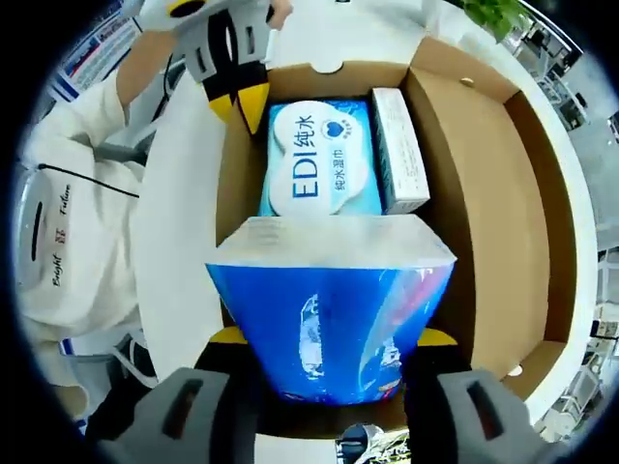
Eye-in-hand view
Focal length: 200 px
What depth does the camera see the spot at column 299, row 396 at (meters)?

Roughly 0.082 m.

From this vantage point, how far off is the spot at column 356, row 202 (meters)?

Close to 0.138 m.

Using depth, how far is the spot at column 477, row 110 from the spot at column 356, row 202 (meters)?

approx 0.157 m

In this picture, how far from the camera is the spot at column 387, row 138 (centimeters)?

The spot at column 387, row 138 sits about 13.9 cm away.

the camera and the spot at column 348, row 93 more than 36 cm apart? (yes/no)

no

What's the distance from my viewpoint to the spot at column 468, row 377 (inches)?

Roughly 1.8 in.

